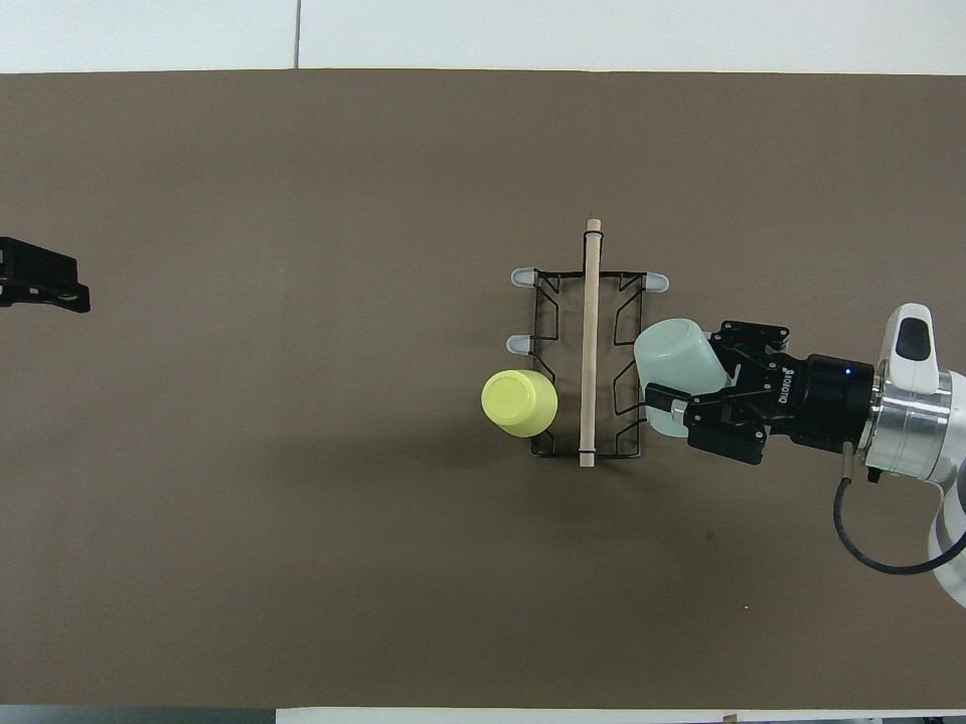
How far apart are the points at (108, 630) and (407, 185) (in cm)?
64.3
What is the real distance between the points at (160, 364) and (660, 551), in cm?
65.6
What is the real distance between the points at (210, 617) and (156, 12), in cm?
78.5
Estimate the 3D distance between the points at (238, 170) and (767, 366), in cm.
71.6
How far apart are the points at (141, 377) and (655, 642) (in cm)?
70.6
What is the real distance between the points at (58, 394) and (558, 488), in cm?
62.8
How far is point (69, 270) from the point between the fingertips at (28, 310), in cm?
8.9
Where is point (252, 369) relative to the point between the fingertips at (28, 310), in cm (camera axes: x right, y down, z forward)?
2.6, 5.0, 31.0
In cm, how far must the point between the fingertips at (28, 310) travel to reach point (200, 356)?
31.6
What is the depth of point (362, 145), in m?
0.888
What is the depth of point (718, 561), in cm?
83.4
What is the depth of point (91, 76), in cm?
90.5
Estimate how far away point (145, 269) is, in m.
0.873
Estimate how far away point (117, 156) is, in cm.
88.7
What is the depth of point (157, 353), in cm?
85.4
